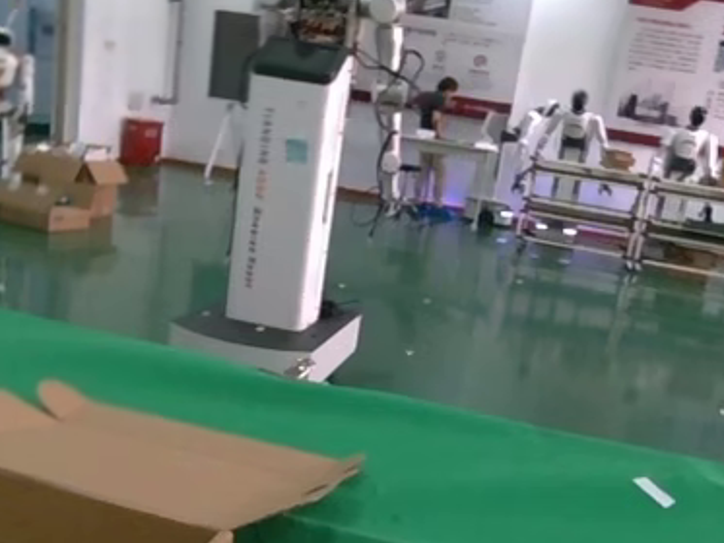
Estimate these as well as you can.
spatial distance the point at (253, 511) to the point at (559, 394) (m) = 2.89
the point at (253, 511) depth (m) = 0.49
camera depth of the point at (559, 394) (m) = 3.21
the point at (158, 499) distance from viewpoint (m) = 0.49
